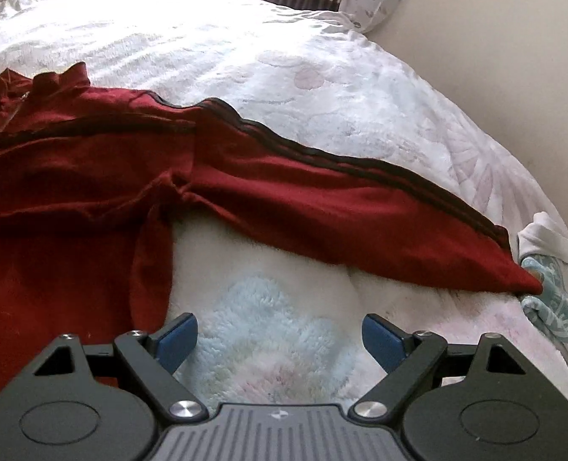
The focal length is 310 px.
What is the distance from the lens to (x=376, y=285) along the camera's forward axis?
214 mm

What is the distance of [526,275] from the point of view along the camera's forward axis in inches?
9.69

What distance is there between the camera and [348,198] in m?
0.26

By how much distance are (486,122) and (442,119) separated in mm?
849

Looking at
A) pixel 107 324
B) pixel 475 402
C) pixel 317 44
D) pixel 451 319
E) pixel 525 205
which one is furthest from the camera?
pixel 317 44

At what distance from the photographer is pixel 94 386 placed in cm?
5.5

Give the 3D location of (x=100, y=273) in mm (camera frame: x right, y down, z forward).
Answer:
(-105, 24, 156)

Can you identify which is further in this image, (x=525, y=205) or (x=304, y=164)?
(x=525, y=205)

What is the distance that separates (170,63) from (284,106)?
194mm

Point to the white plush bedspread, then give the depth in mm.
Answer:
(277, 67), 456 mm

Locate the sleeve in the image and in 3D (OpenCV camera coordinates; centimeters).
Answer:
(242, 191), at (-2.8, -2.7, 21.0)

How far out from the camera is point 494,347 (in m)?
0.07

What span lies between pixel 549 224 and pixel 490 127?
102.8 centimetres

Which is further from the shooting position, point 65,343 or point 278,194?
point 278,194

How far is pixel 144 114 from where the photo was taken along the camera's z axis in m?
0.24

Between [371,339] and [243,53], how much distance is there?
52.4 centimetres

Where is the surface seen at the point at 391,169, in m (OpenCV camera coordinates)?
(0.105, -0.060, 0.292)

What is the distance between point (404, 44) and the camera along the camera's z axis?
147.3cm

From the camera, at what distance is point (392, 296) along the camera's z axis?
8.30 inches
